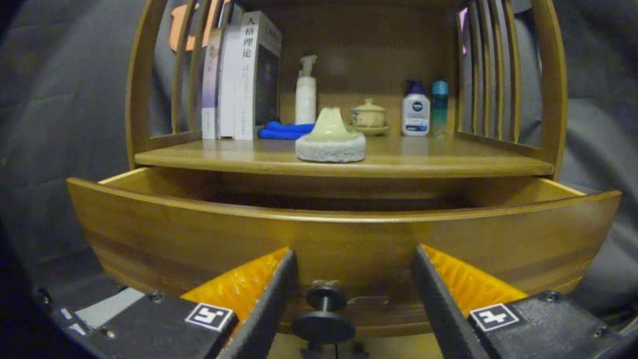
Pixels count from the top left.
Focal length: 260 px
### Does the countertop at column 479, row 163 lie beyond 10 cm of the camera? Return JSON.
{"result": true}

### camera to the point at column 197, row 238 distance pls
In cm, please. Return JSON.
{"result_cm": 16.1}

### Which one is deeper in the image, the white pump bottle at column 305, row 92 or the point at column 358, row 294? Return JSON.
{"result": "white pump bottle at column 305, row 92"}

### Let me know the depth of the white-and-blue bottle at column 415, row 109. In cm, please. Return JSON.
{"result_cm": 50.8}

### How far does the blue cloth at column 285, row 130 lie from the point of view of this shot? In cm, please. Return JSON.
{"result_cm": 44.7}

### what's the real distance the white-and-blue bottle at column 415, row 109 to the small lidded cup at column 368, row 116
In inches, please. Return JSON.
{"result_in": 4.6}

